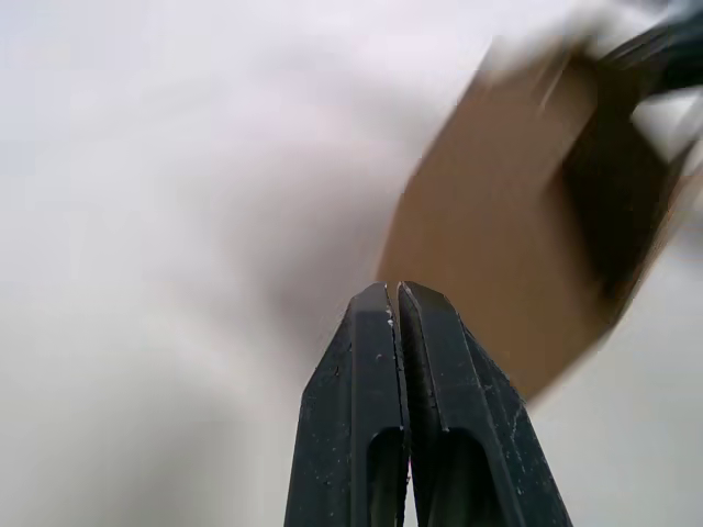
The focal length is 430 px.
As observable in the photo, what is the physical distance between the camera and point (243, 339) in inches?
6.14

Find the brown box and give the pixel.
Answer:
[515,219]

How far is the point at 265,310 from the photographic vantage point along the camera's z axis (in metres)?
0.167

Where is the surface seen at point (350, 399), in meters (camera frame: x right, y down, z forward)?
(0.000, 0.019, 0.062)

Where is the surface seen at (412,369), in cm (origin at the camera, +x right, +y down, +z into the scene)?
(1.0, 1.7, 6.8)

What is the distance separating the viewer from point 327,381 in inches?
2.57

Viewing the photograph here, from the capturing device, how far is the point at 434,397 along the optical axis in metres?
0.060

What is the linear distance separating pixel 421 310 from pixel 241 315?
0.346 ft

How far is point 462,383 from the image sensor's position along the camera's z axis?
62 mm

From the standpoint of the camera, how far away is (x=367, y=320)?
0.073m

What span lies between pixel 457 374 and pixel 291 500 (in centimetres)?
2.8

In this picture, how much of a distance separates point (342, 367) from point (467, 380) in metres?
0.019

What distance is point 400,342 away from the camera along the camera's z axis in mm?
73

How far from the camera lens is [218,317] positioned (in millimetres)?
161
